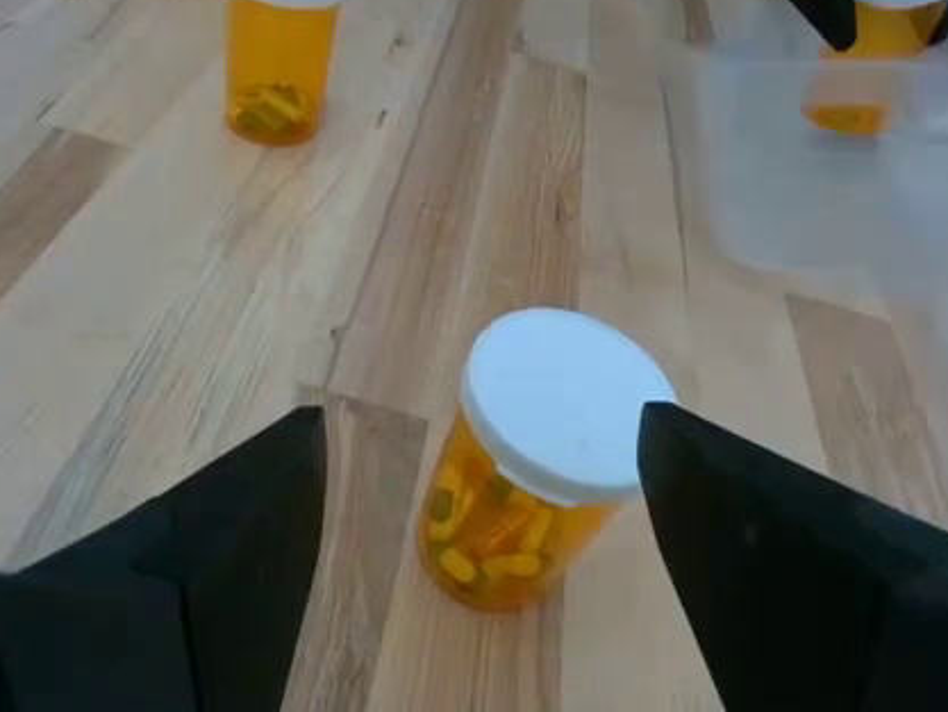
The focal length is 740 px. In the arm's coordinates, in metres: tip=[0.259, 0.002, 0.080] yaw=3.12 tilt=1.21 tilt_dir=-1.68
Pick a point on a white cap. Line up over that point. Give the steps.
White cap: at (562, 381)
Spot straight below the gripper: (375, 686)
Error right in the image ≈ 0.025 m
Error up in the image ≈ 0.038 m
Image right, in the arm's axes = (cos(yaw), sin(yaw)) = (cos(3.12), sin(3.12)) = (-1.000, 0.022)
Image up, in the arm's axes = (-sin(yaw), cos(yaw)) = (-0.022, -1.000)
Move = error right · image right + error up · image up = 0.025 · (-1.000, 0.022) + 0.038 · (-0.022, -1.000) = (-0.026, -0.037) m
Goal = tip + move = (0.259, 0.002) + (-0.026, -0.037) = (0.233, -0.035) m
Distance to move = √((-0.026)² + (-0.037)²) = 0.045 m
Already lined up (within 0.02 m)? 0.045 ≥ 0.02, so no
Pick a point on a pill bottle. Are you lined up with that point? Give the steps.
Pill bottle: at (537, 474)
Spot straight below the gripper: (375, 686)
Error right in the image ≈ 0.019 m
Error up in the image ≈ 0.016 m
Image right, in the arm's axes = (cos(yaw), sin(yaw)) = (cos(3.12), sin(3.12)) = (-1.000, 0.022)
Image up, in the arm's axes = (-sin(yaw), cos(yaw)) = (-0.022, -1.000)
Move = error right · image right + error up · image up = 0.019 · (-1.000, 0.022) + 0.016 · (-0.022, -1.000) = (-0.019, -0.016) m
Goal = tip + move = (0.259, 0.002) + (-0.019, -0.016) = (0.240, -0.014) m
Distance to move = √((-0.019)² + (-0.016)²) = 0.025 m
Lined up (within 0.02 m)? 0.025 ≥ 0.02, so no
